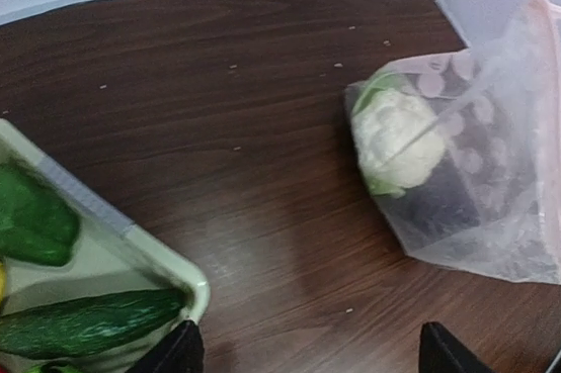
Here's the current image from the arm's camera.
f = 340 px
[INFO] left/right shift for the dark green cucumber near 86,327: 16 cm left.
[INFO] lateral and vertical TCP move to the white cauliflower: 7 cm right, 0 cm up.
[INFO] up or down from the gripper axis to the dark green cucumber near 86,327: Down.
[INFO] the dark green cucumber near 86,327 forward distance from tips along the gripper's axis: 6 cm.
